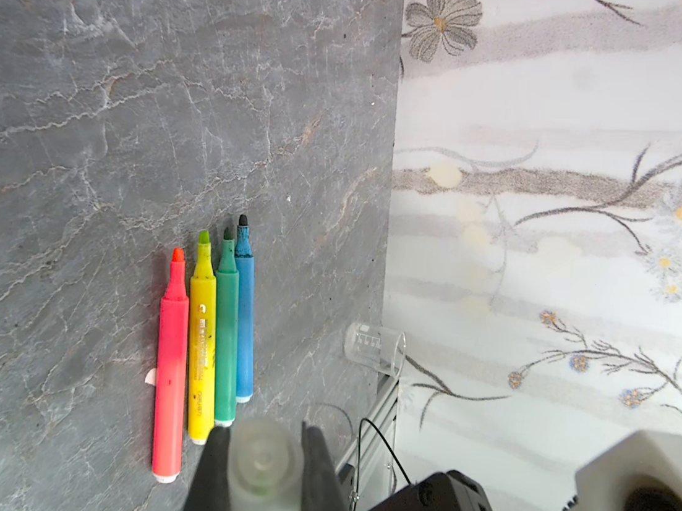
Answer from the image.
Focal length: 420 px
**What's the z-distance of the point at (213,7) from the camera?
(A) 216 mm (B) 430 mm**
(A) 216 mm

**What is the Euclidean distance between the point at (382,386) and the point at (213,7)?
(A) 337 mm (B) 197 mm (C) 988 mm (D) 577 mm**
(D) 577 mm

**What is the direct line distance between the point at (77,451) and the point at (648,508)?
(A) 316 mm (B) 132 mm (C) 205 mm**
(C) 205 mm

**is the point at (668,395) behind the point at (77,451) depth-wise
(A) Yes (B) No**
(A) Yes

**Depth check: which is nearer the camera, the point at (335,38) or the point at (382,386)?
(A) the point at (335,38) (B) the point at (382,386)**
(A) the point at (335,38)

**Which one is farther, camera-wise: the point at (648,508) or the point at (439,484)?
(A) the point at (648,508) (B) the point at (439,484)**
(B) the point at (439,484)

